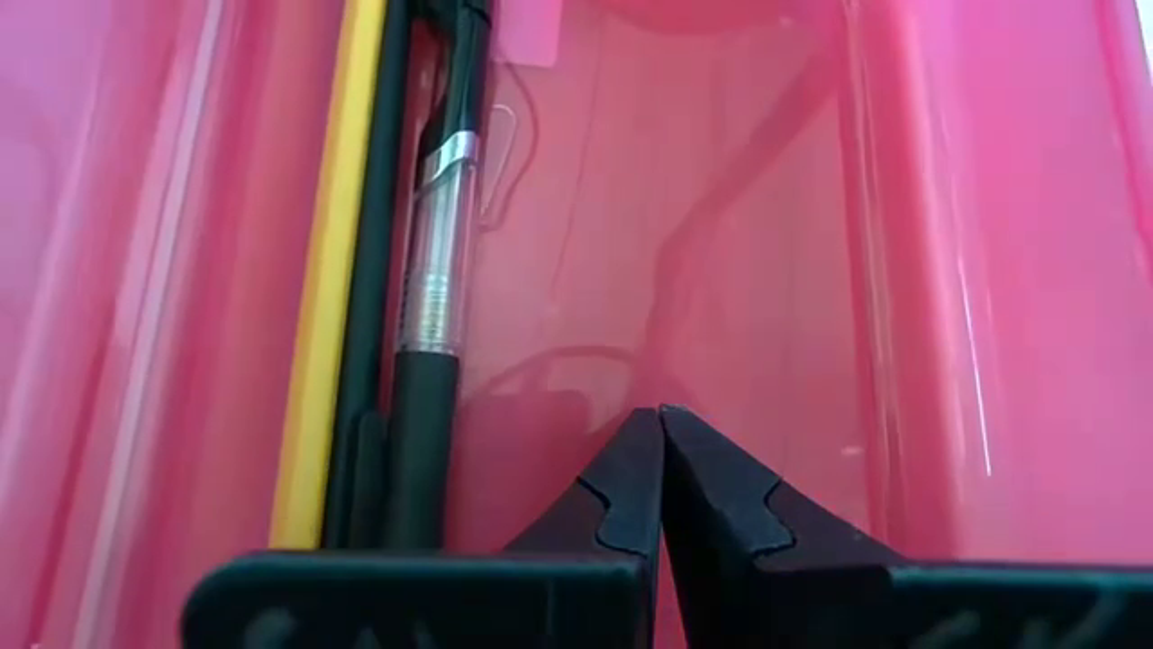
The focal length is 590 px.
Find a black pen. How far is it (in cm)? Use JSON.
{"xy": [426, 370], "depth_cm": 9.8}
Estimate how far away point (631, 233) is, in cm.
11.8
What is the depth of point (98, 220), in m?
0.109
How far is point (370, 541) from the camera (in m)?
0.096
